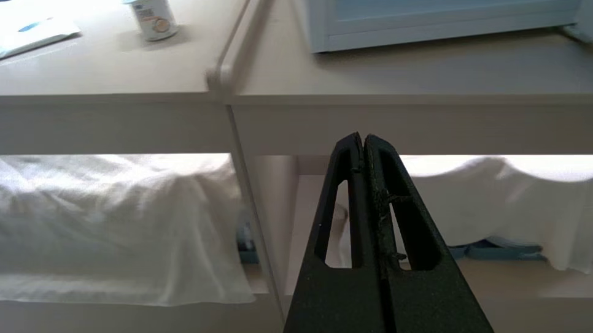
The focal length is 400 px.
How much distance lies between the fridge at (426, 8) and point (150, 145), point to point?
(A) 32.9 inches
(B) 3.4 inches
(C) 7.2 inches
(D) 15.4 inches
(D) 15.4 inches
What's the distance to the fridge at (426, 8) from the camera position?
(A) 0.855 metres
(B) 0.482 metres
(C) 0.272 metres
(B) 0.482 metres
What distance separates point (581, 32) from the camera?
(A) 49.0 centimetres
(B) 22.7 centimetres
(A) 49.0 centimetres
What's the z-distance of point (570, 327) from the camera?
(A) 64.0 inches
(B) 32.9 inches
(B) 32.9 inches
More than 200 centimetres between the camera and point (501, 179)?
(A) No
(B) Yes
(A) No
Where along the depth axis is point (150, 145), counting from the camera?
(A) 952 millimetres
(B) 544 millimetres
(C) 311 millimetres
(B) 544 millimetres
